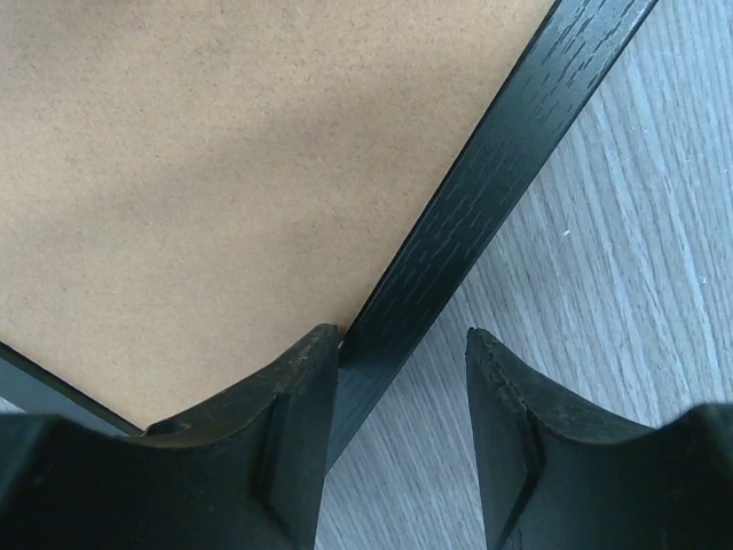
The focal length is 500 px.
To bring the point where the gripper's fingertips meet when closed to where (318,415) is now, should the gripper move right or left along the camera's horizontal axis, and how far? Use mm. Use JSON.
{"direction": "left", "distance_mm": 21}

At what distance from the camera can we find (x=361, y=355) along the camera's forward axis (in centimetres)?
15.1

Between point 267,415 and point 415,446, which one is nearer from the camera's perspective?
point 267,415

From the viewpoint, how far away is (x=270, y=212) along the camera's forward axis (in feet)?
0.471

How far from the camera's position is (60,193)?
15.6 cm

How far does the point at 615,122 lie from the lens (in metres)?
0.129

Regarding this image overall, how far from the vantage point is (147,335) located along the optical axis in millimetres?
168

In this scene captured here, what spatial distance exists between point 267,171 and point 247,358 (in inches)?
2.42

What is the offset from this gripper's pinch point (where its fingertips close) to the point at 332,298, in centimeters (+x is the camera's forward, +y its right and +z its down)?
(0.0, -2.0, -1.2)

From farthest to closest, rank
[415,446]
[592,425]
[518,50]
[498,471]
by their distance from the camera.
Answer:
[415,446]
[518,50]
[498,471]
[592,425]

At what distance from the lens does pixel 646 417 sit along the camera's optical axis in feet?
0.499

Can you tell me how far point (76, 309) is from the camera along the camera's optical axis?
171 mm

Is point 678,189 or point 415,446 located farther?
point 415,446

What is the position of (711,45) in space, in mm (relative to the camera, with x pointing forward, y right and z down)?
(118, 88, -58)

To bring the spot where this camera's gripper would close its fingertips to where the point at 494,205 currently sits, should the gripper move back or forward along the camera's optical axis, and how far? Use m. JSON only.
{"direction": "back", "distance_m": 0.022}

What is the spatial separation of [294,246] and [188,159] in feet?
0.124

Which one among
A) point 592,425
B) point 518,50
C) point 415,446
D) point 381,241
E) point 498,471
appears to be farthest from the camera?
point 415,446

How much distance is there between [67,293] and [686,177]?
192mm

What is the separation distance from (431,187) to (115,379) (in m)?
0.129

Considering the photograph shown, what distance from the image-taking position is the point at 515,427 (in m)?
0.077

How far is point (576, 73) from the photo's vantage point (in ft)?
0.366

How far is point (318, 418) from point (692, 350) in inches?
4.49

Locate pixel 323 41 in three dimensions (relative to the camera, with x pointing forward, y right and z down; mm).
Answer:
(123, -10, -57)

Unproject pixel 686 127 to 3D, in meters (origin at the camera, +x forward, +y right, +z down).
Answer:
(0.125, 0.086, -0.039)

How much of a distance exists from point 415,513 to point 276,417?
0.129 metres

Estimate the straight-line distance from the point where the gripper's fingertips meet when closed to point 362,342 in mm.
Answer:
12

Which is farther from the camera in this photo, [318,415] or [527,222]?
[527,222]
